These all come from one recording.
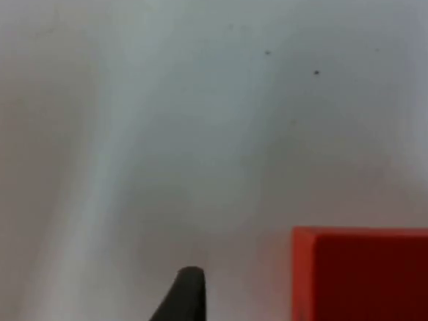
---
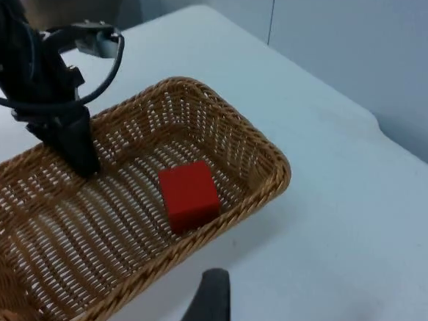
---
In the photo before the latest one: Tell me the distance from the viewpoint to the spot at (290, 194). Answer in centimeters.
15.4

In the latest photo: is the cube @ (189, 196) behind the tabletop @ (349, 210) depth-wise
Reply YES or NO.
NO

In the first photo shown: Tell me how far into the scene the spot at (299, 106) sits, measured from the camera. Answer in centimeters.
16.0

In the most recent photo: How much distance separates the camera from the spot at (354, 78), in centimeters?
80.9

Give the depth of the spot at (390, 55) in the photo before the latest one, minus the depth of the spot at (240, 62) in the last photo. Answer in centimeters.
-74.6

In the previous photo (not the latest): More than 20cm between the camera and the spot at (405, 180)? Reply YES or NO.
NO

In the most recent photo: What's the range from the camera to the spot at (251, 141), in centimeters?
54.5

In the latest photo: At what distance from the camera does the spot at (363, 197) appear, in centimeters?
66.5

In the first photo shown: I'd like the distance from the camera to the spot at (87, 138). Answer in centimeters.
16.4

